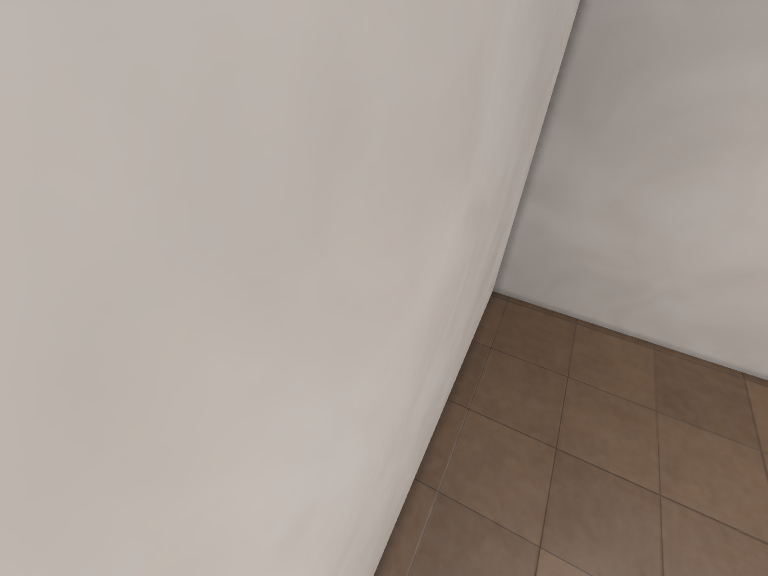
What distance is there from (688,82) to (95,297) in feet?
5.219

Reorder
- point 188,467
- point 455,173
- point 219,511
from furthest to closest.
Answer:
point 455,173 → point 219,511 → point 188,467

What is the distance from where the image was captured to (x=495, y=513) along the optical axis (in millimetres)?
1233

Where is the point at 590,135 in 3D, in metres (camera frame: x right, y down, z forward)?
(0.781, -0.576, 1.313)

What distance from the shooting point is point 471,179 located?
50.6cm

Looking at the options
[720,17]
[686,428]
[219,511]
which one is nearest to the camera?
[219,511]

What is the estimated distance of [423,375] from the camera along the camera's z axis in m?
0.699

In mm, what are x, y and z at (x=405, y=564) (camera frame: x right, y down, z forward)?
(70, 903, 1135)

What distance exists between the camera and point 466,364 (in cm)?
166.9

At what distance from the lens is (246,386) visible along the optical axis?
178 millimetres

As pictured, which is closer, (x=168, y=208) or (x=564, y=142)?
(x=168, y=208)

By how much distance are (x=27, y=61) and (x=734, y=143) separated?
168.2 cm

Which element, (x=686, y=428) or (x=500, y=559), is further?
(x=686, y=428)

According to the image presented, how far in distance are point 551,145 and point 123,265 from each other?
159.8 cm

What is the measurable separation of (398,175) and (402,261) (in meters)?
0.097

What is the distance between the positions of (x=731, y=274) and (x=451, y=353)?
1.255 m

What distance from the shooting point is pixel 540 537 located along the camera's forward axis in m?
1.183

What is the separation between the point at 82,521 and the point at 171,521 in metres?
0.050

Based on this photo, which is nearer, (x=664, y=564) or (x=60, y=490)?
(x=60, y=490)

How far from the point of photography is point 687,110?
114.4cm

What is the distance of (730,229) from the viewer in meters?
1.295

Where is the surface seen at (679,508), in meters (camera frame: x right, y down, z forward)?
(1.055, 0.787, 1.239)

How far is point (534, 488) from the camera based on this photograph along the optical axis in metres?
1.289
